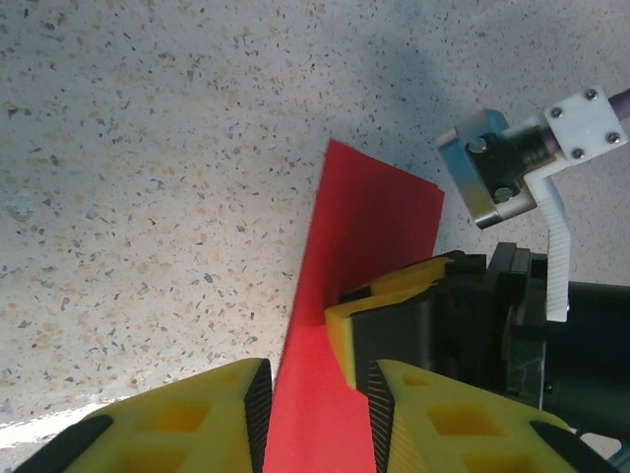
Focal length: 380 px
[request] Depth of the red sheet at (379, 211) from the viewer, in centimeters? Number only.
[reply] 22.4
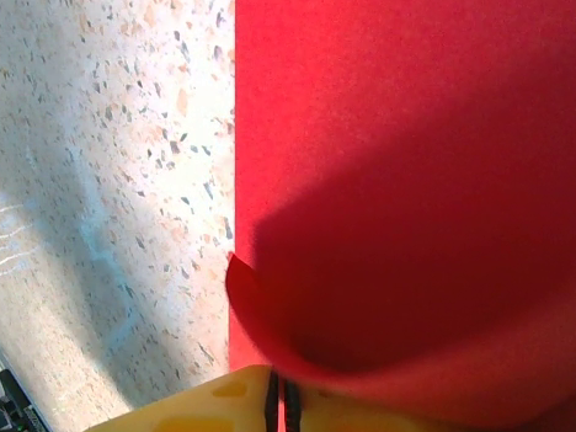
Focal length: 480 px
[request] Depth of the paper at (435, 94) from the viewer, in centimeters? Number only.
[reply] 5.4
